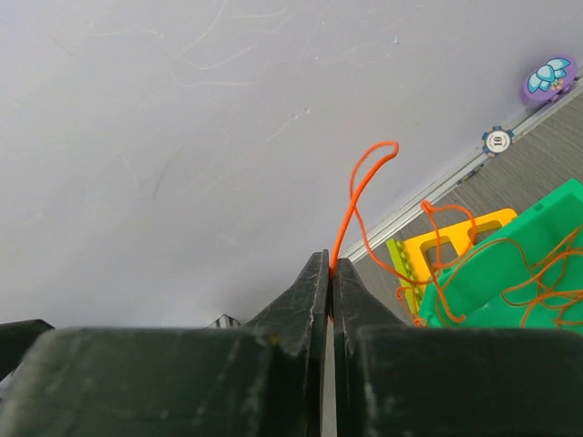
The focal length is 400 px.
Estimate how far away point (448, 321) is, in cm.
36.8
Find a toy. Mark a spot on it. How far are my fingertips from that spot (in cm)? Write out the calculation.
Where the fingertips would meet: at (330, 264), depth ≈ 14.9 cm
Toy: at (549, 81), depth ≈ 45.9 cm
Ahead = object depth - fingertip depth = 45.9 - 14.9 = 31.0 cm
Right of the fingertips ≈ 25.1 cm
Down from the fingertips ≈ -18.0 cm
Straight-line distance = √(ahead² + right² + down²) = √(31.0² + 25.1² + (-18.0)²) = 43.8 cm
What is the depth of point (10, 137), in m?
0.36
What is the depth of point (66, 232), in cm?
43.6
